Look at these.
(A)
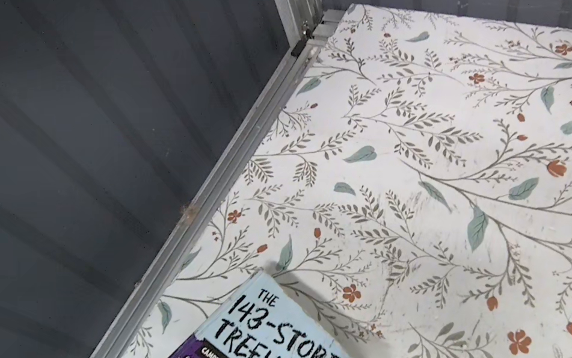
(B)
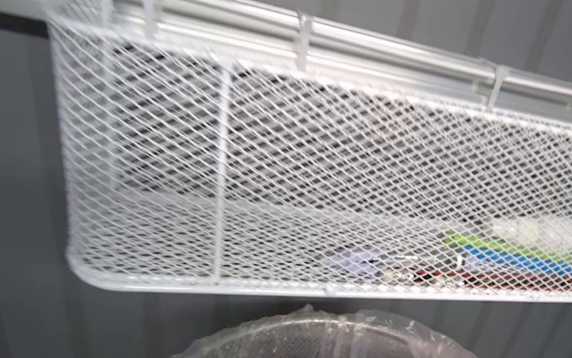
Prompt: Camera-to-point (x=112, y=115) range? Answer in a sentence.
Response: From the lens, point (x=112, y=115) is about 17.6 cm away.

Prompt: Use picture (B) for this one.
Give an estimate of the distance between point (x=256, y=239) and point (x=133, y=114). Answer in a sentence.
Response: distance from point (x=256, y=239) to point (x=133, y=114) is roughly 7.5 cm

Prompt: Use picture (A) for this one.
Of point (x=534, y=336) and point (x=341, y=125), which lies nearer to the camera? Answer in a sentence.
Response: Of point (x=341, y=125) and point (x=534, y=336), the one nearer the lens is point (x=534, y=336).

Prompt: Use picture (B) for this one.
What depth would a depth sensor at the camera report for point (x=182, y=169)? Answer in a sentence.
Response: The camera is separated from point (x=182, y=169) by 19.5 cm.

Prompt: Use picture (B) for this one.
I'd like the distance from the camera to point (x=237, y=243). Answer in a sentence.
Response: The camera's distance to point (x=237, y=243) comes out to 20.6 cm.

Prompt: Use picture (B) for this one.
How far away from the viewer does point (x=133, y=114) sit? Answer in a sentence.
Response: The distance between the lens and point (x=133, y=114) is 17.8 cm.

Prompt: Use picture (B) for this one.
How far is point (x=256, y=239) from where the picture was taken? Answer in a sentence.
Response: Along the camera's viewing axis, point (x=256, y=239) is 21.1 cm out.

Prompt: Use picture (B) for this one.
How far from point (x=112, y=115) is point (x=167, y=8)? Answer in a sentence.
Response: A straight line from point (x=167, y=8) to point (x=112, y=115) would be 10.4 cm long.

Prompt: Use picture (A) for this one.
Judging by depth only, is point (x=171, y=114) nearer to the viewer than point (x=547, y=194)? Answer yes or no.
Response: No

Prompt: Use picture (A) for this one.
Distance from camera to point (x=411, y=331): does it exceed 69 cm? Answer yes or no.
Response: No

